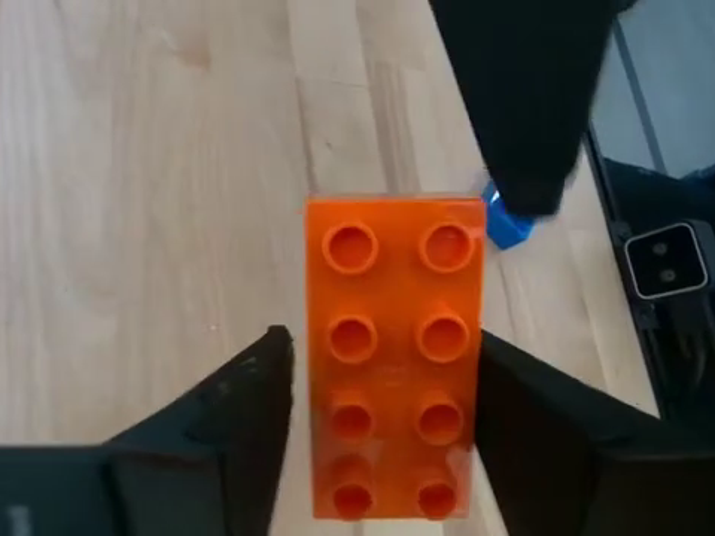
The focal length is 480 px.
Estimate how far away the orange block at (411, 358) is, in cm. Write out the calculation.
Actual span ≈ 3.0 cm
Edges: (309, 358), (477, 358)
Span in the image = 477 - 309 = 168 px
Distance from the camera = focal length · actual span / span in the image = 480 · 3.0 / 168 = 8.6 cm
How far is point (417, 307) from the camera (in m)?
0.085
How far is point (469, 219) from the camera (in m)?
0.082
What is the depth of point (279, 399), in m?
0.088
